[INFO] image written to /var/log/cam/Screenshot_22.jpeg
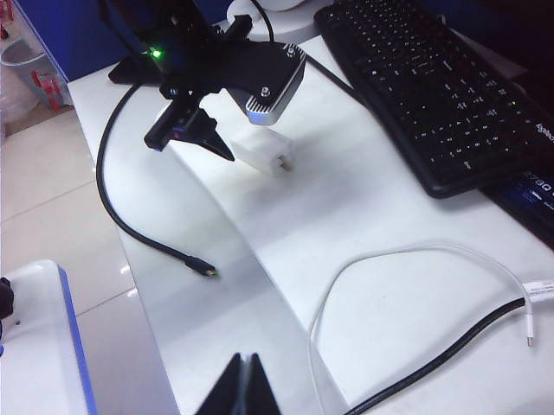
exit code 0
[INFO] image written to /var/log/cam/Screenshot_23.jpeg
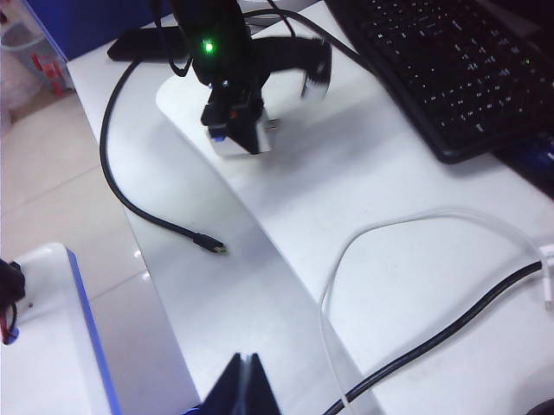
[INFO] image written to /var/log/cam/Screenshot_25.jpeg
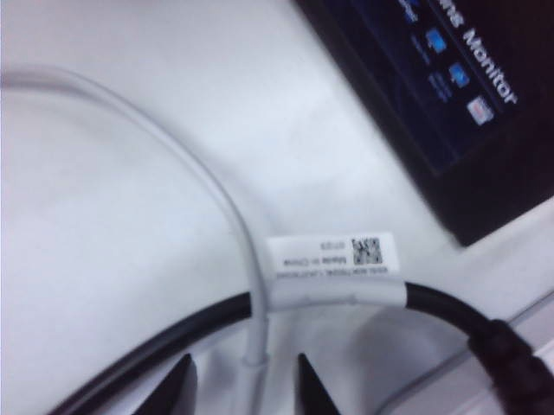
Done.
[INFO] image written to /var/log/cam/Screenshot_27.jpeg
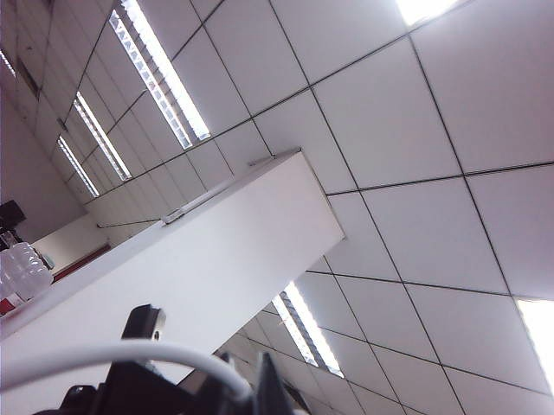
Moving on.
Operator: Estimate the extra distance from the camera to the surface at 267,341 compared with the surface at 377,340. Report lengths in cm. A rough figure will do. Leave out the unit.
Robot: 132
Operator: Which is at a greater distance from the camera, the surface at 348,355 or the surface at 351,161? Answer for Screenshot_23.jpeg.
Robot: surface at 351,161
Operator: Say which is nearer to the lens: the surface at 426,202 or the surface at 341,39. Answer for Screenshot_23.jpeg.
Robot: surface at 426,202
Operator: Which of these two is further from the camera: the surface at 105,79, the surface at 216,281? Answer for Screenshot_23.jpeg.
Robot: surface at 105,79
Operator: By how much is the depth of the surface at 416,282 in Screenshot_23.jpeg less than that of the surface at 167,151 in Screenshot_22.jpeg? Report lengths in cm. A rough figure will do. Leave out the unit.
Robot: 26
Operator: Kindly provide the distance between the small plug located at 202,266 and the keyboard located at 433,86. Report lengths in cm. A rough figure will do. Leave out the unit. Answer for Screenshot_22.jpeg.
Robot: 35
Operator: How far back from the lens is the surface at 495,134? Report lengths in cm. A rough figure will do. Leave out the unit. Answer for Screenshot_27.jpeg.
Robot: 135
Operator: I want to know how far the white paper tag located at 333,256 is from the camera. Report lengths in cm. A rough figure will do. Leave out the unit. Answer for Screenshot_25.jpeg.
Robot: 11
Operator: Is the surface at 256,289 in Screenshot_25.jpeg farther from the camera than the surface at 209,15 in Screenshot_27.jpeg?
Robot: no
